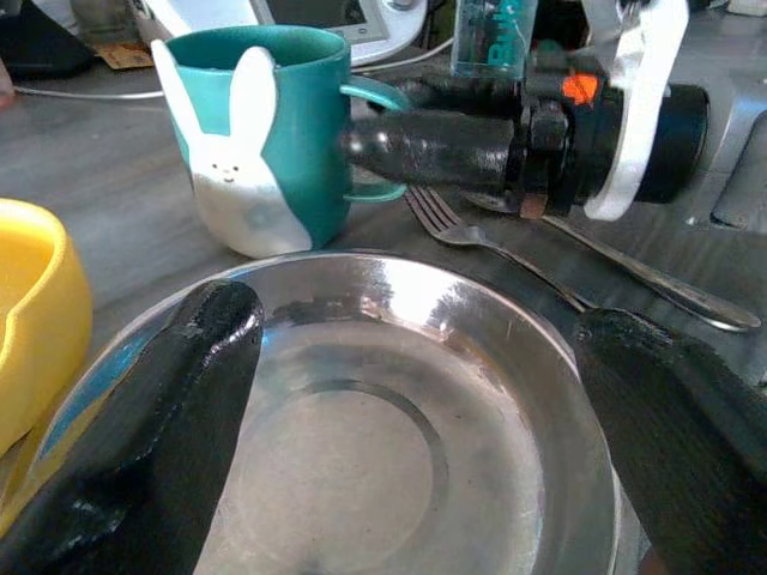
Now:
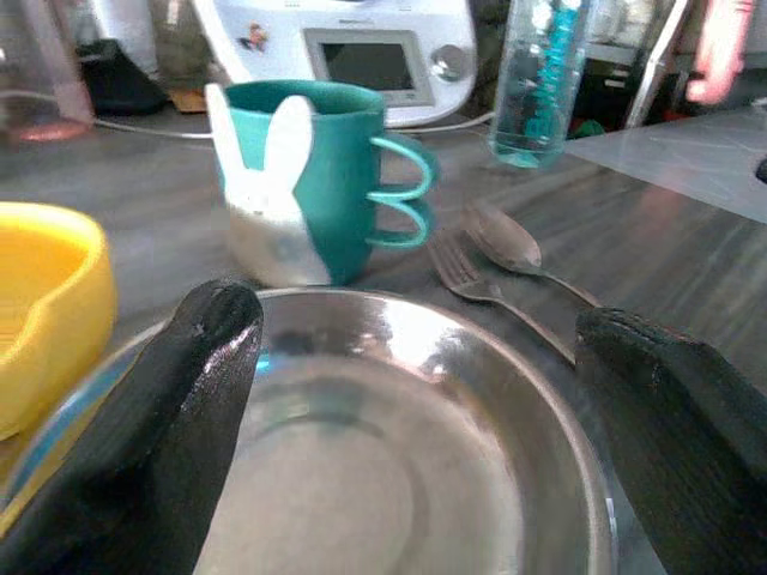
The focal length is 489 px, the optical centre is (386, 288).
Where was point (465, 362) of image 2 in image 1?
[464, 314]
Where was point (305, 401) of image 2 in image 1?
[307, 373]
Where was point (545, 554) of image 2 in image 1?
[566, 492]
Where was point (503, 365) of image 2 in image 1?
[504, 313]
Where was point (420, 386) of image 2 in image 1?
[421, 342]
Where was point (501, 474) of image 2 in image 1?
[513, 420]
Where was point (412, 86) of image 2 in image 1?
[363, 20]
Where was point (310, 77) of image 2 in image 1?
[255, 20]
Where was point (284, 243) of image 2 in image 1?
[259, 210]
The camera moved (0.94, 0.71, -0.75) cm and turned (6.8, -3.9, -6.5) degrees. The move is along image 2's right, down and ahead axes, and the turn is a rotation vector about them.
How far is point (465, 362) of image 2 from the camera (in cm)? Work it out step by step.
Match in image 1: (464, 314)
Lens distortion: small
Without the rotation = (464, 314) rotated by (-6.8, 3.9, 6.5) degrees = (493, 384)
Shift in x = 493 - 465 = 28 px
Pixels from centre = 493 - 386 = 107 px
Depth = (focal length × move right - pixels from centre × move ahead) / shift = (489 × 0.94 - 107 × (-0.75)) / 28 = (459.66 - (-80.25)) / 28 = 539.91 / 28 = 19.3 cm
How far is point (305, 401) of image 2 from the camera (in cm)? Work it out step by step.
Match in image 1: (307, 373)
Lens distortion: small
Without the rotation = (307, 373) rotated by (-6.8, 3.9, 6.5) degrees = (327, 425)
Shift in y = 425 - 401 = 24 px
Pixels from centre = 425 - 288 = 137 px
Depth = (focal length × move down - pixels from centre × move ahead) / shift = (489 × 0.71 - 137 × (-0.75)) / 24 = (347.19 - (-102.75)) / 24 = 449.94 / 24 = 18.7 cm
